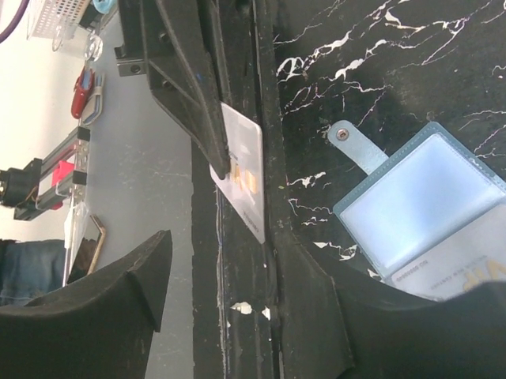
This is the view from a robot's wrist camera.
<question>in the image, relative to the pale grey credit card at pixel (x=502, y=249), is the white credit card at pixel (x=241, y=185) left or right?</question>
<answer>left</answer>
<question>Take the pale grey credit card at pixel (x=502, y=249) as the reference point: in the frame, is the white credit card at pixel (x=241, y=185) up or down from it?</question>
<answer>up</answer>
